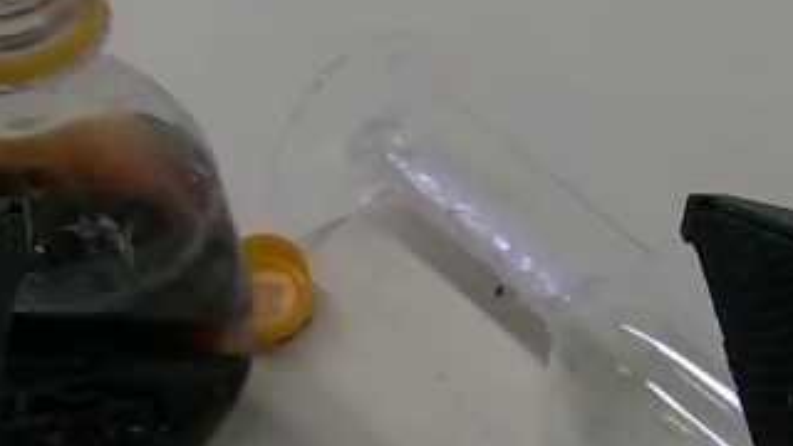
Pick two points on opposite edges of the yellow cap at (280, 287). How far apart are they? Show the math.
Actual size ≈ 2.9 cm
Edge pixels: (274, 237), (288, 340)
Size in pixels = sqrt((288 - 274)^2 + (340 - 237)^2) = 104 px
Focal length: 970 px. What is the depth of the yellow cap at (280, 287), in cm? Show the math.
Depth = focal length * actual size / size in pixels = 970 * 2.9 / 104 = 27.0 cm
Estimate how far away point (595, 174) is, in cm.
31.9
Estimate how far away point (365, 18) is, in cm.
37.3
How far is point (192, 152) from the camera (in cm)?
19.2
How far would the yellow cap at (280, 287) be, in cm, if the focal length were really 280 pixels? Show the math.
Depth = focal length * actual size / size in pixels = 280 * 2.9 / 104 = 7.8 cm
